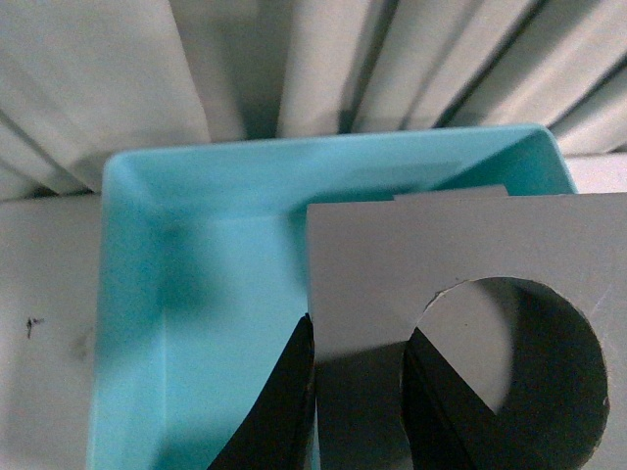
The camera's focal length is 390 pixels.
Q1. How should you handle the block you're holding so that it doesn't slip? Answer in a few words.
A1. Keep a firm, steady grip.

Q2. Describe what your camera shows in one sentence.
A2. A grey block with a large round hole is held by black gripper fingers above an open blue container, with pale curtain-like folds behind it.

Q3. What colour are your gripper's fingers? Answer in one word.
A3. Black

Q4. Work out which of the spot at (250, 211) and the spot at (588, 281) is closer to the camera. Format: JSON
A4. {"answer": "spot at (588, 281)"}

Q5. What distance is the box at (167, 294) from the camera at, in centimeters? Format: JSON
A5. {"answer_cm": 31.2}

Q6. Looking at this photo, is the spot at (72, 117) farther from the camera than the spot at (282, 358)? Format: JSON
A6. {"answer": true}

